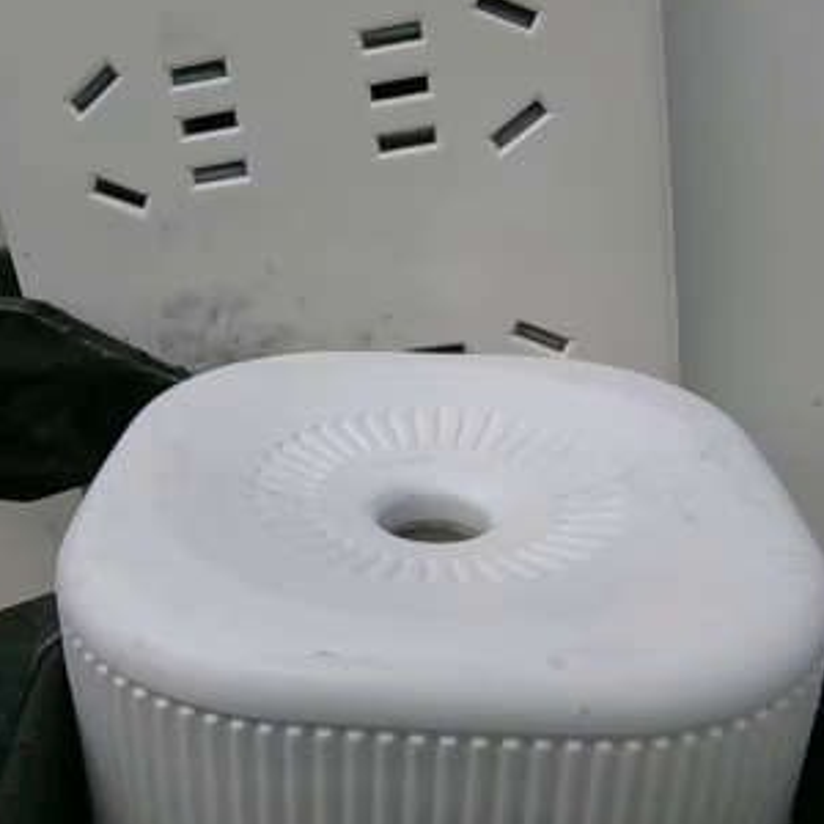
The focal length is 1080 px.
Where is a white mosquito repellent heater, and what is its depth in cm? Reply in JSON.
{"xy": [438, 663], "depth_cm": 6.5}
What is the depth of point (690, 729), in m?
0.07
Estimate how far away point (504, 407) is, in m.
0.10
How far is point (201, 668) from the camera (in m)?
0.07
